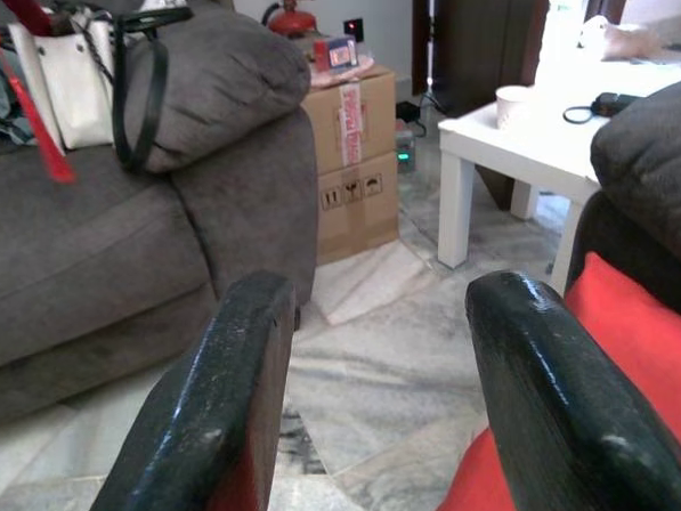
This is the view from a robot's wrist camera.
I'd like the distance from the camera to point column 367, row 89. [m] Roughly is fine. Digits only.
0.95
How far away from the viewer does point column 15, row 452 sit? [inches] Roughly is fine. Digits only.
32
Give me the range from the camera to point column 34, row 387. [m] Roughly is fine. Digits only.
0.75
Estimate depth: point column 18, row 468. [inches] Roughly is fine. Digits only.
31
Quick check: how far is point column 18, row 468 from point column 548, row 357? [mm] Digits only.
982
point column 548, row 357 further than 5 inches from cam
no
